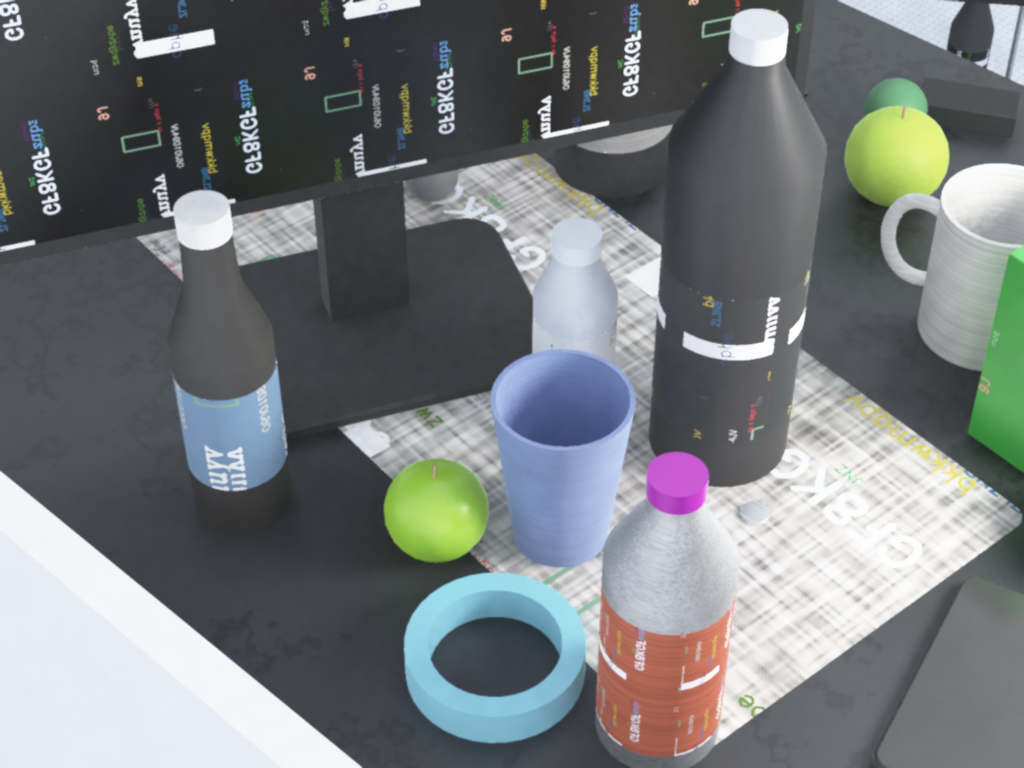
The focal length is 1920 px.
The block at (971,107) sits 146 centimeters from the camera.
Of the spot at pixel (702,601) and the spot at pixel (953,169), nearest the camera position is the spot at pixel (702,601).
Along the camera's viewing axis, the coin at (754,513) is 118 centimeters out.
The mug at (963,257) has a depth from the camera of 122 centimeters.
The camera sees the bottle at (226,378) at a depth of 108 centimeters.
